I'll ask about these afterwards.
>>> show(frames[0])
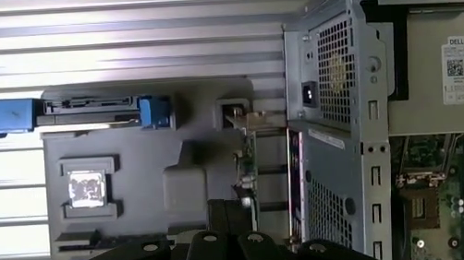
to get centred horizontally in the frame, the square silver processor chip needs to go right.
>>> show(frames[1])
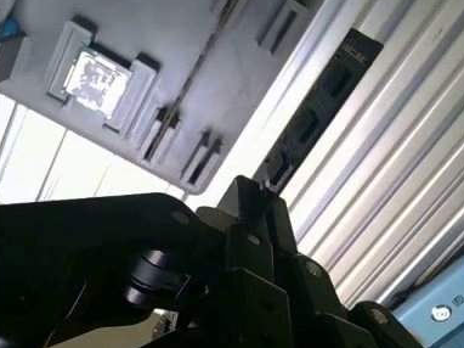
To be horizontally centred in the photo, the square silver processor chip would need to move right.
